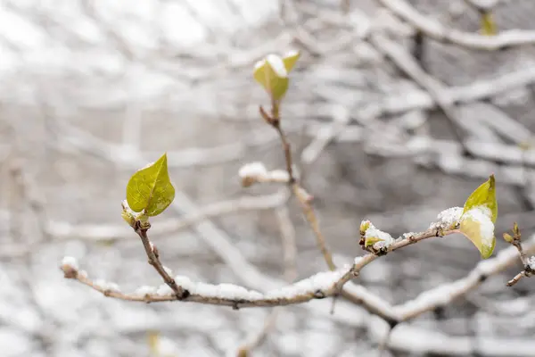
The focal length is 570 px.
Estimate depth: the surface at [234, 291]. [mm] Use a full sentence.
The surface at [234, 291] appears at a camera distance of 269 millimeters.
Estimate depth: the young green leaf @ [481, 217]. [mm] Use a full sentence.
The young green leaf @ [481, 217] appears at a camera distance of 221 millimeters.
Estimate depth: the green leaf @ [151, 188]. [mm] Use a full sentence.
The green leaf @ [151, 188] appears at a camera distance of 229 millimeters.
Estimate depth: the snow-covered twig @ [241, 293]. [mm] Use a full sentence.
The snow-covered twig @ [241, 293] appears at a camera distance of 269 millimeters.
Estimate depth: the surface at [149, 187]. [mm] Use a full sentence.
The surface at [149, 187] appears at a camera distance of 229 millimeters.
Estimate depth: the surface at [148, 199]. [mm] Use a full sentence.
The surface at [148, 199] appears at a camera distance of 231 millimeters.
